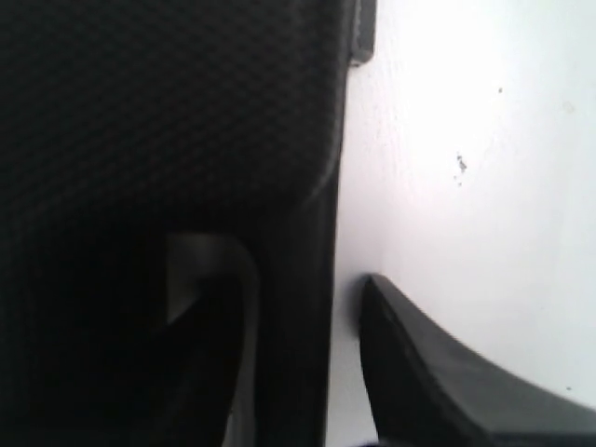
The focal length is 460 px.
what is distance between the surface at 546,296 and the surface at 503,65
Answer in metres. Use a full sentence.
A string stretched from the surface at 546,296 to the surface at 503,65 would measure 0.060 metres.
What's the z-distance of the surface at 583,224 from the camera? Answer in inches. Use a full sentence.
Seen from the camera, the surface at 583,224 lies at a depth of 4.6 inches.
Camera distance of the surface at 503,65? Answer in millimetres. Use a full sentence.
Looking through the camera, the surface at 503,65 is about 108 millimetres away.
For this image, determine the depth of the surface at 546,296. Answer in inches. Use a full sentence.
The camera is separated from the surface at 546,296 by 4.8 inches.
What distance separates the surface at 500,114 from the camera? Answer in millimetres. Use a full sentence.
From where the picture was taken, the surface at 500,114 is about 110 millimetres away.
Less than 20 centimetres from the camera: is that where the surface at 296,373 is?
yes
